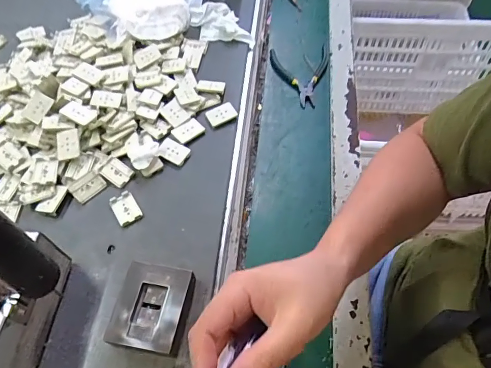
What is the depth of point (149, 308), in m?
0.388
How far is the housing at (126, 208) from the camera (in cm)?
47.1
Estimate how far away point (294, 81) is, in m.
0.622
